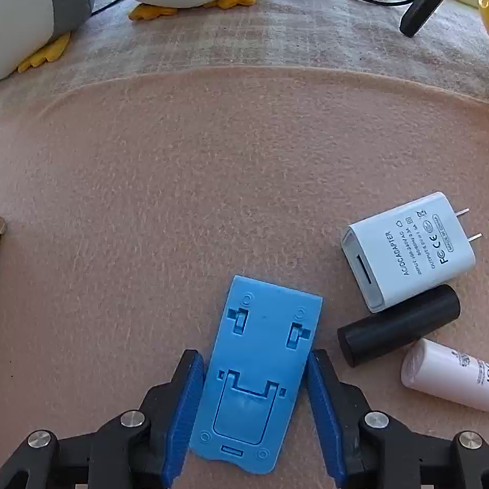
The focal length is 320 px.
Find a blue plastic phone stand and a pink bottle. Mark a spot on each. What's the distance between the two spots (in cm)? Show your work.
Blue plastic phone stand: pixel (260, 357), depth ≈ 12.0 cm
Pink bottle: pixel (460, 378), depth ≈ 10.0 cm
Offset in the image plane ≈ 7.7 cm
Depth offset = 12.0 - 10.0 = 2.0 cm
Distance = √(offset in the image plane² + depth offset²) = √(7.7² + 2.0²) = 8.0 cm
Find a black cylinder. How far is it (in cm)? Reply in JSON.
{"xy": [400, 326], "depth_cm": 11.2}
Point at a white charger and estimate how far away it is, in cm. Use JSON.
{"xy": [408, 250], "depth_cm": 11.0}
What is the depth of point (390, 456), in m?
0.062
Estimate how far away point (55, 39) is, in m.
0.187
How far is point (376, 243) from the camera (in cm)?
11.1
